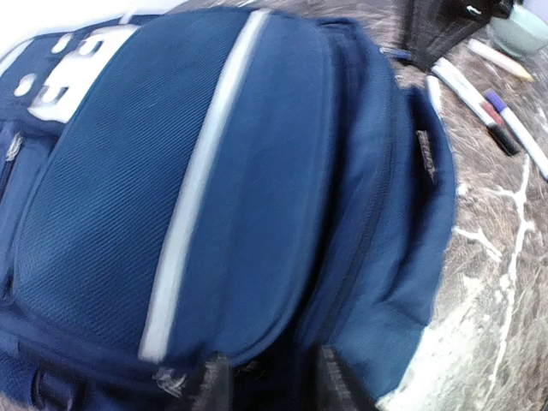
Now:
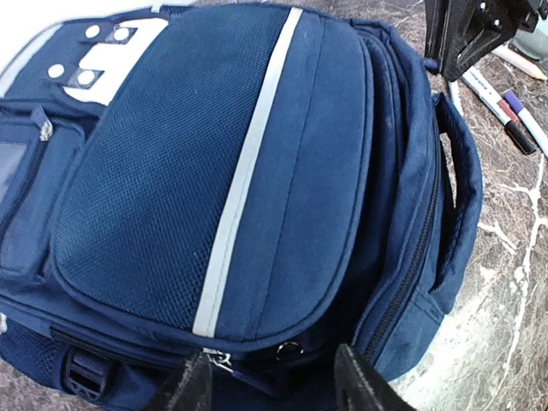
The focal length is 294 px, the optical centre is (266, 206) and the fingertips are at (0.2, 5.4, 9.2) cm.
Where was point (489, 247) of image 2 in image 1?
[472, 255]
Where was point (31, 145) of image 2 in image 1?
out of view
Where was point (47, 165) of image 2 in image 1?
[13, 185]
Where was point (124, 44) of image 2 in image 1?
[88, 58]
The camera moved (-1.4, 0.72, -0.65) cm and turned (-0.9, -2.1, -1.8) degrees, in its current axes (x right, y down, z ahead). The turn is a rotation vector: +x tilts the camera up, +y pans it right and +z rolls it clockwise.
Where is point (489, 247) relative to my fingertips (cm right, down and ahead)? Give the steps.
Same point in image 1: (472, 255)
Lens distortion: too large to triangulate
Estimated depth ≈ 18.6 cm
Right of the camera ≈ 17.7 cm
Down from the camera ≈ 3.2 cm
From the fingertips = (right, down, depth) - fingertips = (17.7, 3.2, 18.6) - (0.2, 5.4, 9.2) = (17.5, -2.2, 9.4) cm
Is that point where the fingertips would close? no
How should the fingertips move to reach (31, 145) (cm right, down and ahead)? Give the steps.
Same point in image 1: out of view, so can't triangulate
Estimated depth ≈ 16.5 cm
Right of the camera ≈ -17.3 cm
Down from the camera ≈ -4.5 cm
From the fingertips = (right, down, depth) - fingertips = (-17.3, -4.5, 16.5) - (0.2, 5.4, 9.2) = (-17.5, -9.9, 7.3) cm
Is that point where the fingertips would close? no
